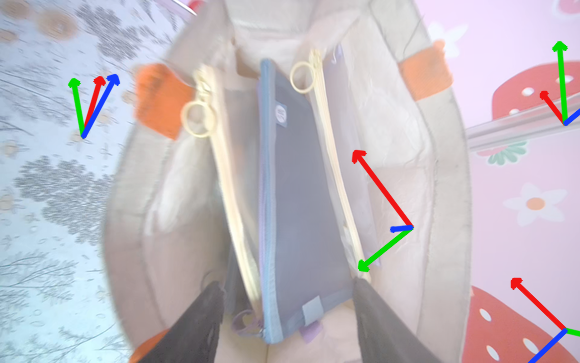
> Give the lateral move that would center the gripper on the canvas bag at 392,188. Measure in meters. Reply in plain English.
About 0.123 m right.
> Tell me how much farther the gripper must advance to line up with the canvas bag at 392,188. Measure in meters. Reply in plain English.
The canvas bag at 392,188 is 0.147 m ahead.
